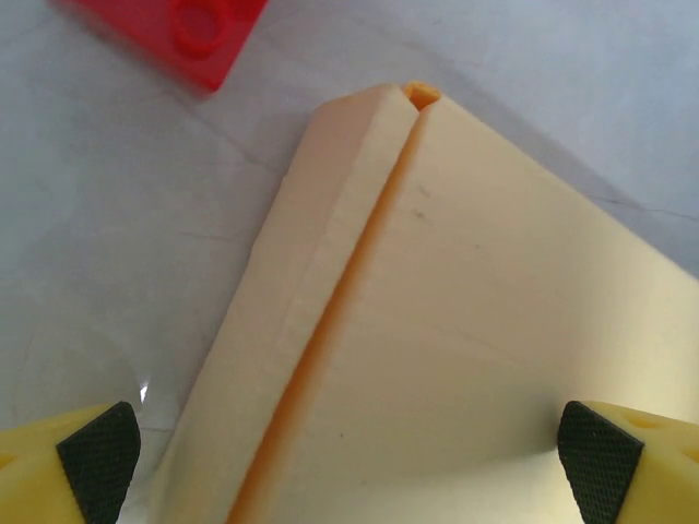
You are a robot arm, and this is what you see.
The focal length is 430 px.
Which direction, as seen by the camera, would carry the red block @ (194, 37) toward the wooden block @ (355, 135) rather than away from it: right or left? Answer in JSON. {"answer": "right"}
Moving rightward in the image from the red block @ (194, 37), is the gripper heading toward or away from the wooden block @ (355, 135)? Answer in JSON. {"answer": "toward"}
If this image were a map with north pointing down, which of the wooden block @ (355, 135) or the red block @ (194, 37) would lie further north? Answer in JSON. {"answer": "the wooden block"}
